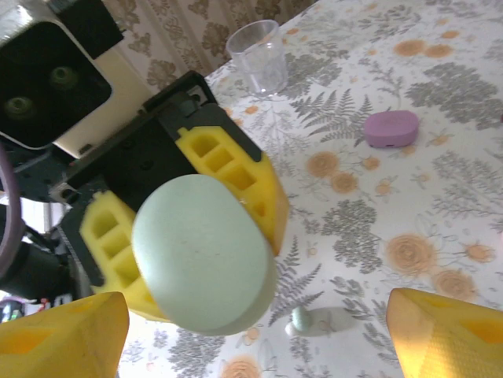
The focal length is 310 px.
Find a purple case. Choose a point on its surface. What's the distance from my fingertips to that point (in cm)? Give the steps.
Where the fingertips would meet: at (257, 305), depth ≈ 9.3 cm
Purple case: at (387, 129), depth ≈ 34.7 cm
Ahead = object depth - fingertip depth = 34.7 - 9.3 = 25.4 cm
Right of the fingertips ≈ 15.0 cm
Down from the fingertips ≈ -10.3 cm
Distance = √(ahead² + right² + down²) = √(25.4² + 15.0² + (-10.3)²) = 31.2 cm
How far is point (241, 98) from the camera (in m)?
0.529
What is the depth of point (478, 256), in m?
0.264
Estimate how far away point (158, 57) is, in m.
0.633
